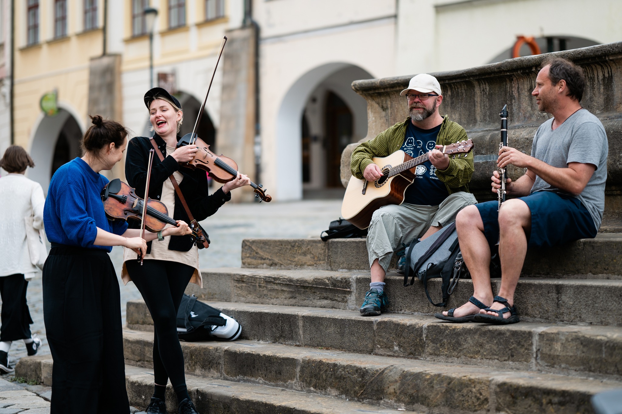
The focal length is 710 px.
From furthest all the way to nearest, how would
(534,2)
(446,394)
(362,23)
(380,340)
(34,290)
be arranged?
(362,23)
(534,2)
(34,290)
(380,340)
(446,394)

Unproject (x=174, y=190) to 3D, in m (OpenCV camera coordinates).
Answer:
(-0.77, -0.09, 4.00)

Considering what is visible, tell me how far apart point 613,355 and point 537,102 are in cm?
171

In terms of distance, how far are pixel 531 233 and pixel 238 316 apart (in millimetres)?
2076

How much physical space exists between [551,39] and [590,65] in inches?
373

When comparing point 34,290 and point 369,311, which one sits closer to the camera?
point 369,311

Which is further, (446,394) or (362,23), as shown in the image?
(362,23)

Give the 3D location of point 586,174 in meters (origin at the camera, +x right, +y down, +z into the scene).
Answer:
(1.43, -0.17, 3.69)

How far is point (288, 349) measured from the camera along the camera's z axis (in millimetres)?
4324

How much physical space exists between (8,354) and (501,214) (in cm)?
391

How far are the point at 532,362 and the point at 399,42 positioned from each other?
1240 cm

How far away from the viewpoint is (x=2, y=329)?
5.33 meters

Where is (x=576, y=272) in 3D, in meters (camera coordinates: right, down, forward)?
(1.47, 0.36, 3.94)

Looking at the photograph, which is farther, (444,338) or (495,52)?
(495,52)

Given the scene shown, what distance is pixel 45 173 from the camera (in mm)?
25156

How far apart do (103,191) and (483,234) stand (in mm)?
2035

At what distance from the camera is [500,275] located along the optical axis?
4.07 m

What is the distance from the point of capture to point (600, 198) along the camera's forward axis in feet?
12.5

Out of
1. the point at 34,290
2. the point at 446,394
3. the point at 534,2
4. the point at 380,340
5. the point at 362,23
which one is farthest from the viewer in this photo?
the point at 362,23

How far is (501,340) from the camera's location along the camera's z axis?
3.56 meters

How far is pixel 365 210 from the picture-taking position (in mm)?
4797

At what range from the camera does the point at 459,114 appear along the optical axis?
546cm

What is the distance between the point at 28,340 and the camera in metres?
5.48
